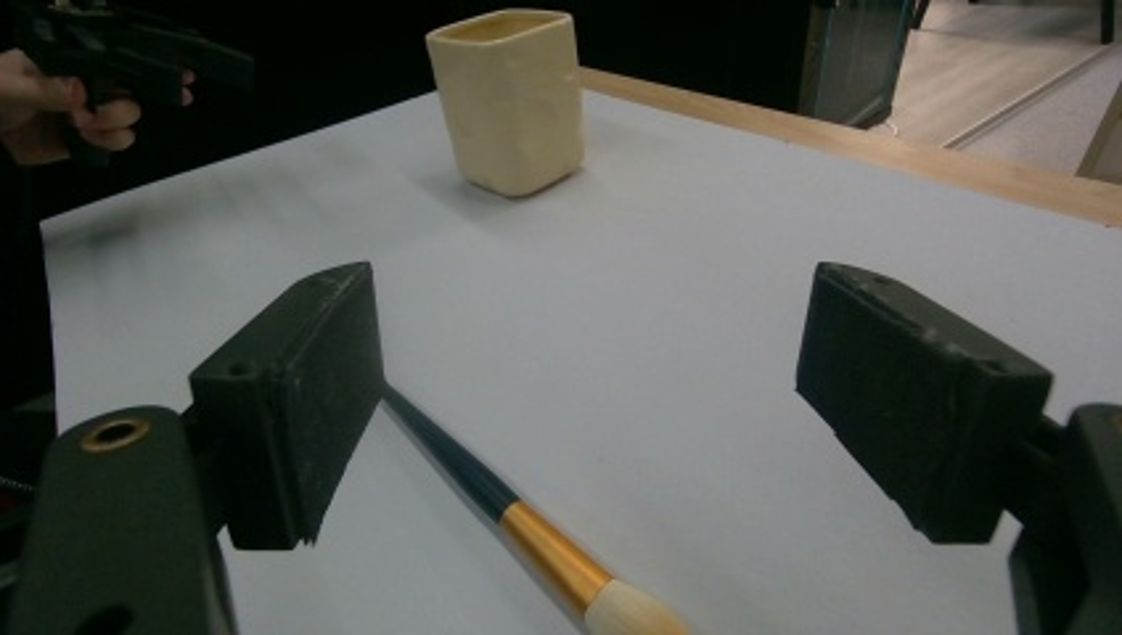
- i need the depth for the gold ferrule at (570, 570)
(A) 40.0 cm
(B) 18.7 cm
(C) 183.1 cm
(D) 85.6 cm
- (B)
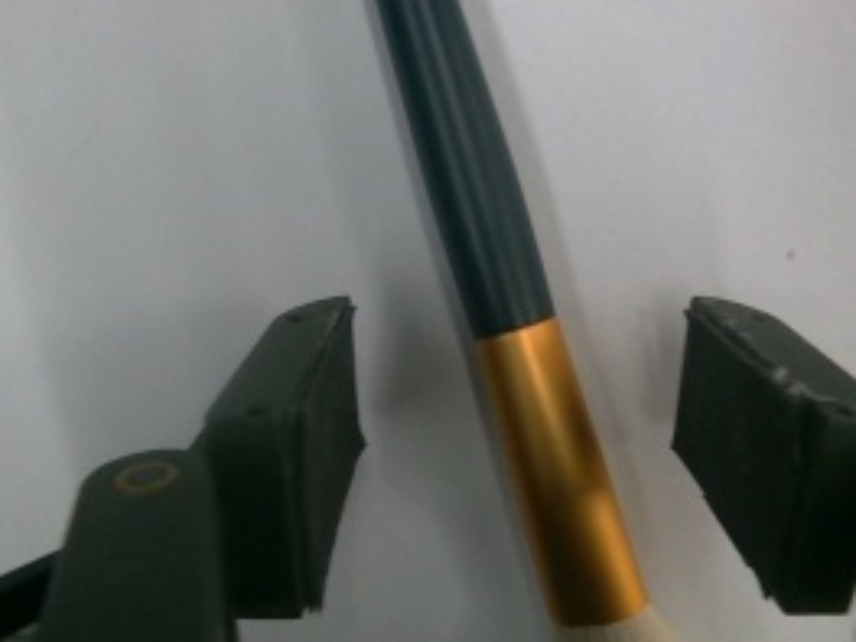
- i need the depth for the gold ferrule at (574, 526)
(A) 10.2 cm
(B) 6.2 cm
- (A)
